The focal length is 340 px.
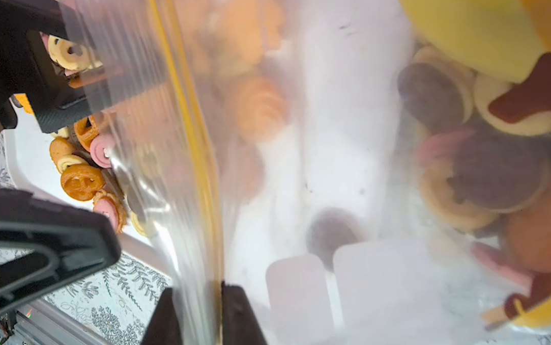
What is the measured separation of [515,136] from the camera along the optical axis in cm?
15.2

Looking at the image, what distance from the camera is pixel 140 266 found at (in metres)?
0.321

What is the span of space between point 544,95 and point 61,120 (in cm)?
17.3

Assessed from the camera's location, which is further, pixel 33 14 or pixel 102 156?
pixel 102 156

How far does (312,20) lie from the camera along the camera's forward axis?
19.1 centimetres

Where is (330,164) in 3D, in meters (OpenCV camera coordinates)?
(0.030, -0.006, 0.211)

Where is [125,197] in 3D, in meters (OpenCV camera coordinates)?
(-0.132, 0.022, 0.287)

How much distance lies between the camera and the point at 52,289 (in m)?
0.077

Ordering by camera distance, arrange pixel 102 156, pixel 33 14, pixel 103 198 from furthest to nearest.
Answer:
pixel 103 198, pixel 102 156, pixel 33 14

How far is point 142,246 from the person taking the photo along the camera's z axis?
30.8cm

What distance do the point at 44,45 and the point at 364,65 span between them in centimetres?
15.5

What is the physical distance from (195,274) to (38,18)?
108 millimetres

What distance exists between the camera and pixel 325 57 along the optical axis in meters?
0.192

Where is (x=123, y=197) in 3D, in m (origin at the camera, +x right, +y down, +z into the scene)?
(-0.133, 0.022, 0.286)

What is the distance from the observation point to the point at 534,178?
14.9 cm

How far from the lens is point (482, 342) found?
22.7 cm

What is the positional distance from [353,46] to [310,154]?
2.42 inches

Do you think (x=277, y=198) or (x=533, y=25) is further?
(x=277, y=198)

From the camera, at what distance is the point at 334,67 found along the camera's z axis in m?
0.191

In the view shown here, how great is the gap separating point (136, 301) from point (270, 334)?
0.537 ft

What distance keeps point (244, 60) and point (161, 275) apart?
204 mm

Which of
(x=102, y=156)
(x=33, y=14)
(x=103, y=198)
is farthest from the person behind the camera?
(x=103, y=198)

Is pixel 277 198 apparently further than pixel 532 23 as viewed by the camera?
Yes
